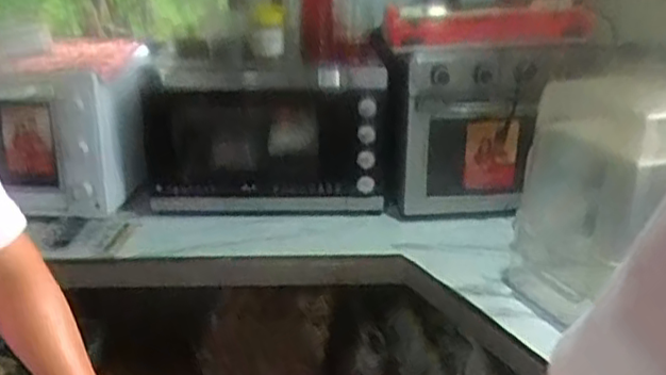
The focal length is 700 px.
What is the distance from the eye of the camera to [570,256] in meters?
1.374

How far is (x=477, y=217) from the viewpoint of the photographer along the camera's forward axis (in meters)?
1.639

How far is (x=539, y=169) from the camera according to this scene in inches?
52.63

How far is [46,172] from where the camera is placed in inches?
61.20

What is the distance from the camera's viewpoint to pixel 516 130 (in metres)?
1.602

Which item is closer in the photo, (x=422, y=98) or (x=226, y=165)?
(x=422, y=98)

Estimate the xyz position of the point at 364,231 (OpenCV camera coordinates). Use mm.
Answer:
(74, 104, 1650)

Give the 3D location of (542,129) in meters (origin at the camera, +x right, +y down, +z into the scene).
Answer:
(0.382, -0.106, 1.282)

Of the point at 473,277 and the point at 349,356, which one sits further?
the point at 349,356

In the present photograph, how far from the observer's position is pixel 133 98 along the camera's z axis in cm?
173.9

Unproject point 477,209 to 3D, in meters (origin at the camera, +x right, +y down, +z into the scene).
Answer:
(0.348, 0.053, 1.694)

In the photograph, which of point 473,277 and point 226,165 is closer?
point 473,277

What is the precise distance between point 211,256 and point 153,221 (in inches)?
8.23

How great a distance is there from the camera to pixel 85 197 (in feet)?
5.604

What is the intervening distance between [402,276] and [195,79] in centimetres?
97.0

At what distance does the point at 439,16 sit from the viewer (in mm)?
1732

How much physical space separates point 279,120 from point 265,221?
328 millimetres

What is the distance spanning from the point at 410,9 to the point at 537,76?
0.367 meters

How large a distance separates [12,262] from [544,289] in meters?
0.940

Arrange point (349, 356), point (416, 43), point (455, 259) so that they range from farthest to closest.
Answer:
1. point (349, 356)
2. point (416, 43)
3. point (455, 259)

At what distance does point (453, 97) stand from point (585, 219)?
0.392 meters

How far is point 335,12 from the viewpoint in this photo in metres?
1.713

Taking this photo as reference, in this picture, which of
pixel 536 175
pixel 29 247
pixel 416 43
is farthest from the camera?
pixel 416 43
